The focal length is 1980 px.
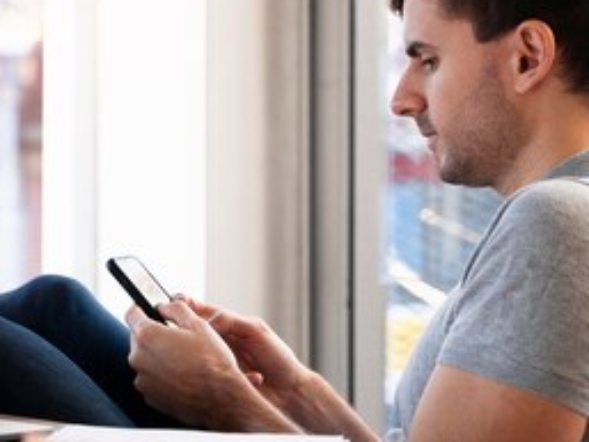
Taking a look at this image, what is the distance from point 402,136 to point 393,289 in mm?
304

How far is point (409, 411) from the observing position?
2.08m

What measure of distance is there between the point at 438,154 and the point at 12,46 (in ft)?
6.71

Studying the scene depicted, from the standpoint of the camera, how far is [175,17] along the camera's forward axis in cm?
394

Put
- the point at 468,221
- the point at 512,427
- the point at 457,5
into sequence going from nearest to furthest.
the point at 512,427
the point at 457,5
the point at 468,221

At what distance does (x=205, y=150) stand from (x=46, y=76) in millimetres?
512

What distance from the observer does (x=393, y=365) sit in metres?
3.94

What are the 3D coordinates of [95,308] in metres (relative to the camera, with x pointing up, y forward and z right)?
(-0.10, 2.27, -0.23)

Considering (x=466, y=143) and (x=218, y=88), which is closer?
(x=466, y=143)

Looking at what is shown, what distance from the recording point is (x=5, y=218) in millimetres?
4154

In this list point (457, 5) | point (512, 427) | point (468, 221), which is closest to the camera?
point (512, 427)

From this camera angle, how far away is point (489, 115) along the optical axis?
2202mm

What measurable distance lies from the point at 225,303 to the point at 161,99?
0.43 metres

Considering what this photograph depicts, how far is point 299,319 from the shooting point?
399 centimetres

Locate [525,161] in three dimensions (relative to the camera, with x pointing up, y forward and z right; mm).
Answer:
(66, 2199, 253)

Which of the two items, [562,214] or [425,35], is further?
[425,35]

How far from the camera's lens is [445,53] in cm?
222

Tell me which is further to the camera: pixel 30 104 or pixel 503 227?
pixel 30 104

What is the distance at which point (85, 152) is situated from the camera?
4136 mm

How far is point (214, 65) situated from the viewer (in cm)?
386

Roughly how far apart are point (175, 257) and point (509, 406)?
85.1 inches

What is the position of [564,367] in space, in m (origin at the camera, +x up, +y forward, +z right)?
(-0.13, 1.82, 0.24)

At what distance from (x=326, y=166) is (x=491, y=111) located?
1.78 m
